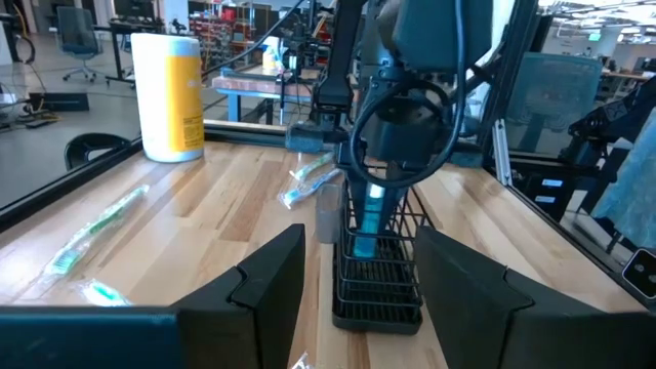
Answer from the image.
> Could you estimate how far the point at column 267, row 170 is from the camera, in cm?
Around 66.9 cm.
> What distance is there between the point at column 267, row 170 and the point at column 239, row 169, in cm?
~5.4 cm
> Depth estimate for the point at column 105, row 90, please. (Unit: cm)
Somewhere near 451.4 cm.
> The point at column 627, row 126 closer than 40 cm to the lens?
no
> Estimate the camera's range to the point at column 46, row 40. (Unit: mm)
4203 mm, roughly.
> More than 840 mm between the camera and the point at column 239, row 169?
no
